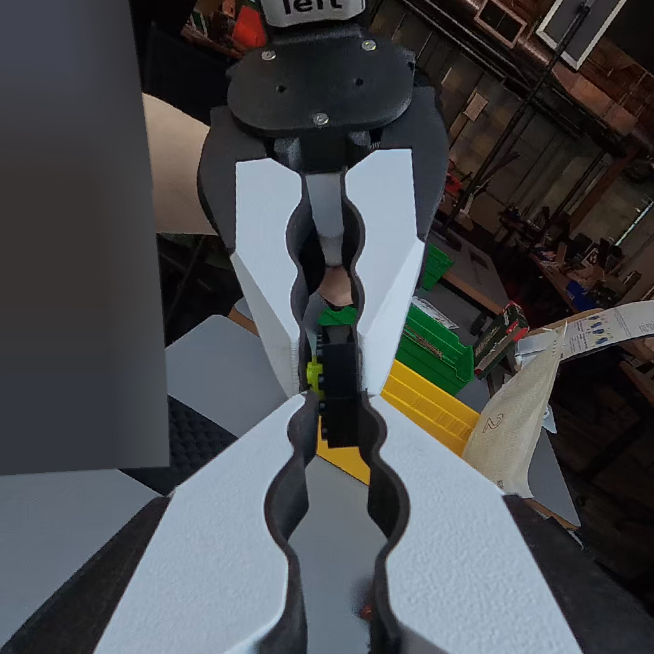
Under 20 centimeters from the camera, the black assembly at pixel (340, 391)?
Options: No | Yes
Yes

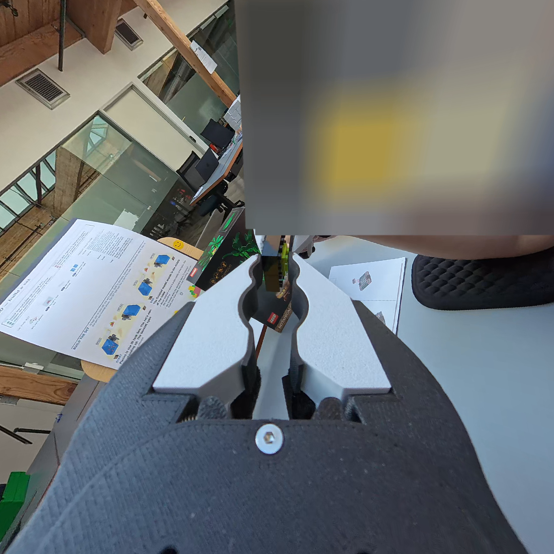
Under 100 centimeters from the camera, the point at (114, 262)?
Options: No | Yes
Yes

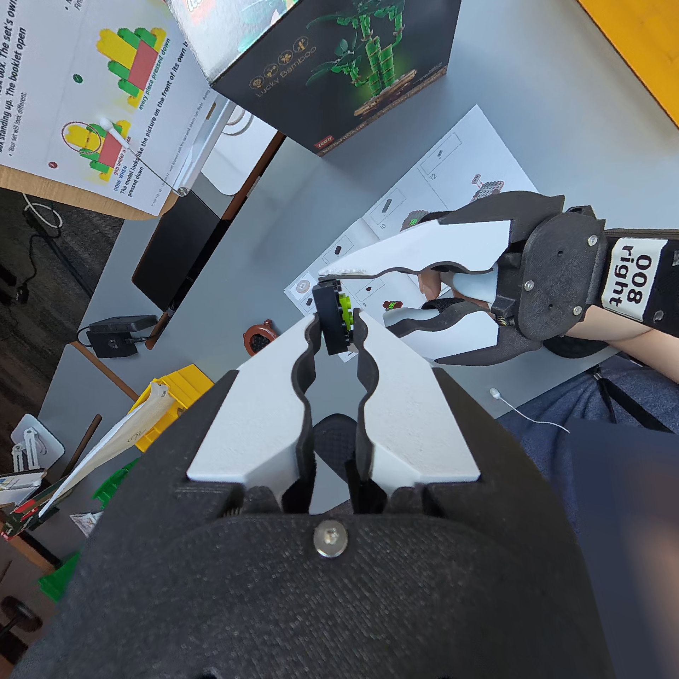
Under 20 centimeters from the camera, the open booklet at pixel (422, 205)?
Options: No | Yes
No

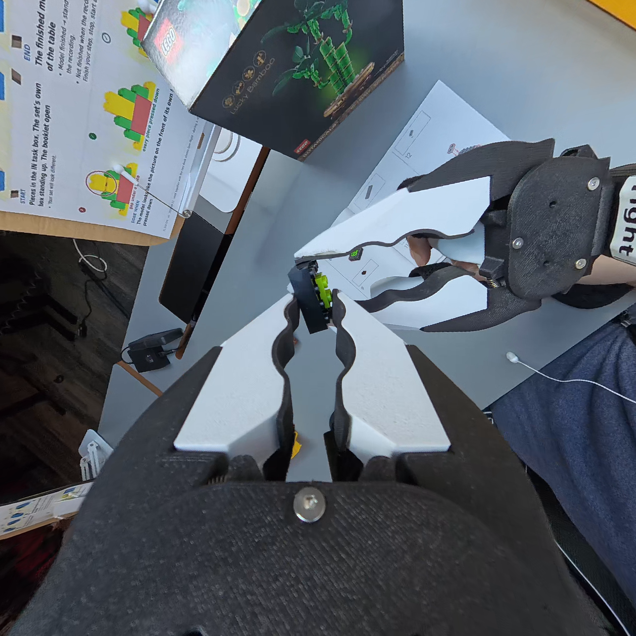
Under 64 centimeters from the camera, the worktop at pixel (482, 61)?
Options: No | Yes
Yes

